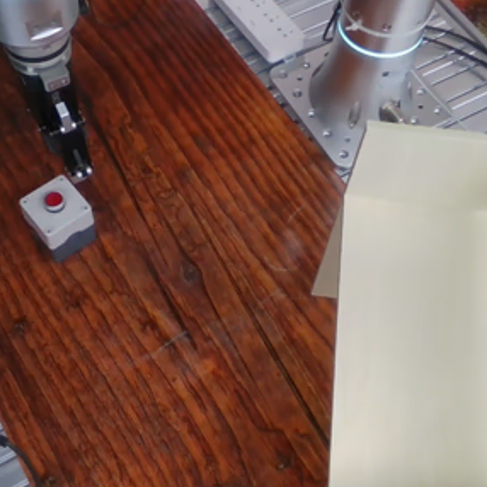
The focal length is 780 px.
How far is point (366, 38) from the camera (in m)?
1.092
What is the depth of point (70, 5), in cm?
76.6
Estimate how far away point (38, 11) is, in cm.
73.4
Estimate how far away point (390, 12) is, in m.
1.040
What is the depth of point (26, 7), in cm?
72.6
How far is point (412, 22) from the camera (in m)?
1.062
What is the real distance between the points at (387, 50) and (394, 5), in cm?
8.3
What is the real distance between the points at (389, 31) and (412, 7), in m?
0.047
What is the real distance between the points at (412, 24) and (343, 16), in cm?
10.0
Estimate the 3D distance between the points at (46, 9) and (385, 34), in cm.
52.7
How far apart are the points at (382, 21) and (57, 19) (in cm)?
49.4
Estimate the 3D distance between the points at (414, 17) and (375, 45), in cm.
6.6
